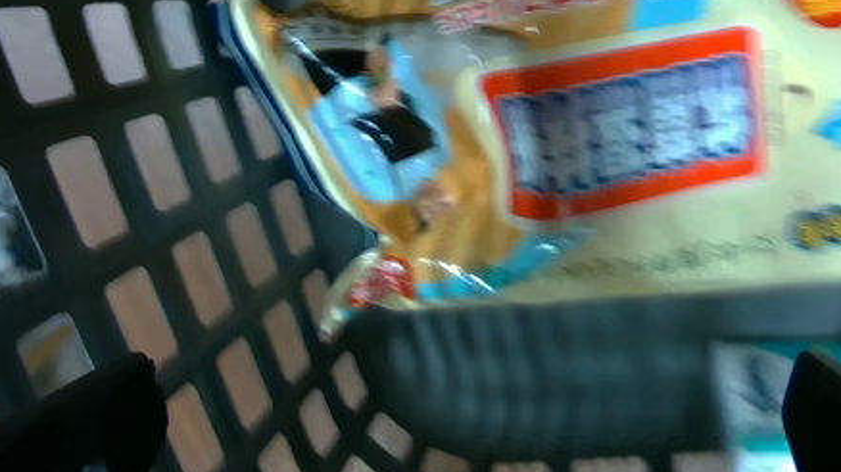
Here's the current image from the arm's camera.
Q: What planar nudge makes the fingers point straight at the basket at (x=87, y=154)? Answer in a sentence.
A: The gripper is lined up with the basket at (x=87, y=154) once it moves 9.6 centimeters to the left and 0.7 centimeters up.
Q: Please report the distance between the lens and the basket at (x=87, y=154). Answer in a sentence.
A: The basket at (x=87, y=154) sits 15.4 centimeters from the camera.
